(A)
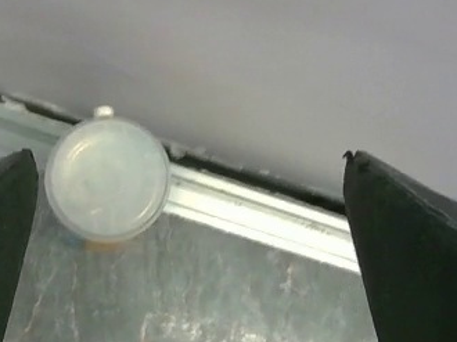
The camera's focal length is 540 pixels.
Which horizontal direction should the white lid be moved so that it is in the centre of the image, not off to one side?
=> right
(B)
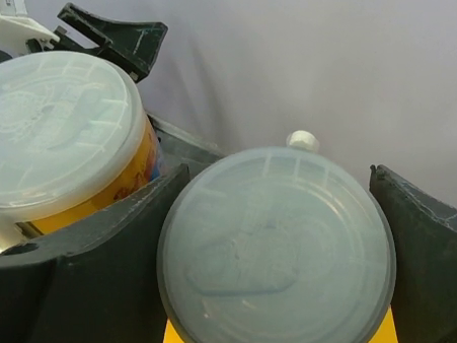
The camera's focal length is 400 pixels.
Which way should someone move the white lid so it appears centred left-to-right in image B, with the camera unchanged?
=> right
